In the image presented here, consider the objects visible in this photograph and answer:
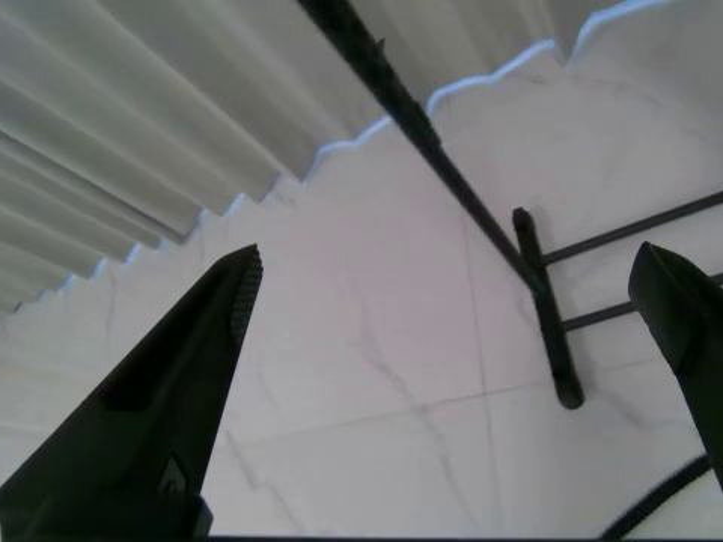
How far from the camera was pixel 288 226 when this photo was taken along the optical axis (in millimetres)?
1436

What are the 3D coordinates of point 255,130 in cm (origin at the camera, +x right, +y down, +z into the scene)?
(-28.0, -37.8, 134.6)

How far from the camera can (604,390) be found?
76.8 cm

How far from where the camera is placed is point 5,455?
1.732m

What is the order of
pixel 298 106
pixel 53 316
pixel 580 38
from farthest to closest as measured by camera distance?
pixel 53 316 → pixel 298 106 → pixel 580 38

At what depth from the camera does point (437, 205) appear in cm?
115.0

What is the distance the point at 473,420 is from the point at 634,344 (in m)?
0.307

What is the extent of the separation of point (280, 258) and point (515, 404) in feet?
2.582

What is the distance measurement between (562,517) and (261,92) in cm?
116.9

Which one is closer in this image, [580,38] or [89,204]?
[580,38]

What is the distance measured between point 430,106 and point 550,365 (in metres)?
0.784

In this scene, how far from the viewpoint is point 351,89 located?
1.284 metres

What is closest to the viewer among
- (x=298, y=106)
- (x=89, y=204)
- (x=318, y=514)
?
(x=318, y=514)

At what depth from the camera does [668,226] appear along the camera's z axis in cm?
81.7

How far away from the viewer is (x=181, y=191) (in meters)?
1.547

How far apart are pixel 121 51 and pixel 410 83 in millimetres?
683

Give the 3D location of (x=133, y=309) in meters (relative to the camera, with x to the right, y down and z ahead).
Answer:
(-0.753, 0.128, 1.704)

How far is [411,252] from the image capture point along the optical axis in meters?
1.130

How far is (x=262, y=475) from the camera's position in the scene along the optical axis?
1093 mm

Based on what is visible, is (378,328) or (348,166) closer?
(378,328)

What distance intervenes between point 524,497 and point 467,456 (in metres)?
0.119

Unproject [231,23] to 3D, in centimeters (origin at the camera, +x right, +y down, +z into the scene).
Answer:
(-29.0, -56.0, 113.5)

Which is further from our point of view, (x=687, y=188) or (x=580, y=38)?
(x=580, y=38)
